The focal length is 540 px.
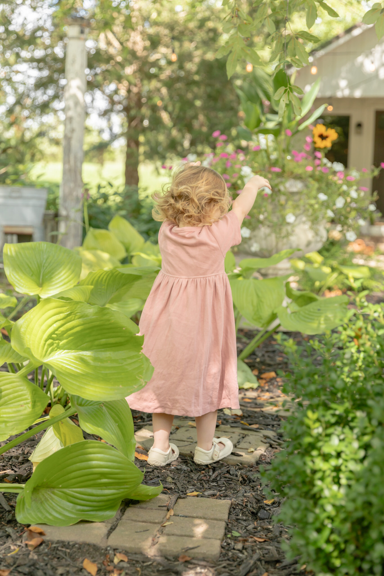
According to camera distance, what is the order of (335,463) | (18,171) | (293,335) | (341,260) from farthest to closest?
(18,171) > (341,260) > (293,335) > (335,463)

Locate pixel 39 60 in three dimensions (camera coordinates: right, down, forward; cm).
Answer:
(-255, -381, 897)

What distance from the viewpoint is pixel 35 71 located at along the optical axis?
916cm

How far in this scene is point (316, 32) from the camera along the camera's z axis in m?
15.7

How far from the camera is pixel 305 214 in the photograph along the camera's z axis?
4793mm

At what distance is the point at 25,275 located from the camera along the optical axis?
245 cm

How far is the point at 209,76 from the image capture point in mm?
9398

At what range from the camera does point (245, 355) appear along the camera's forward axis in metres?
3.50

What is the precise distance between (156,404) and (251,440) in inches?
23.3

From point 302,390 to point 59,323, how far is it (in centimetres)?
89

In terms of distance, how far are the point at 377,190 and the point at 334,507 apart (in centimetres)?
1032

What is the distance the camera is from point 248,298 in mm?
3145

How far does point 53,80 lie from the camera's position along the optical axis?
9.18 m

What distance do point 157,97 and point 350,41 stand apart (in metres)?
3.29

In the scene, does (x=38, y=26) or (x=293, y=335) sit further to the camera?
(x=38, y=26)

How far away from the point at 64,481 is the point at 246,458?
2.93ft

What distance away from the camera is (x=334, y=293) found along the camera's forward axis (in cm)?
582

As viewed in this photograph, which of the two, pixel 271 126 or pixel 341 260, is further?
pixel 341 260

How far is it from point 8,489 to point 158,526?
538 millimetres

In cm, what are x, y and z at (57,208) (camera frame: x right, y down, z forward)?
(-163, -96, 650)

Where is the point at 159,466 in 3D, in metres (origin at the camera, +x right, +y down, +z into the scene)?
(-0.14, 0.75, 2.25)

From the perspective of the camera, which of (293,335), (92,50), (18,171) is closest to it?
(293,335)

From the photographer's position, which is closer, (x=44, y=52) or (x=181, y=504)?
(x=181, y=504)
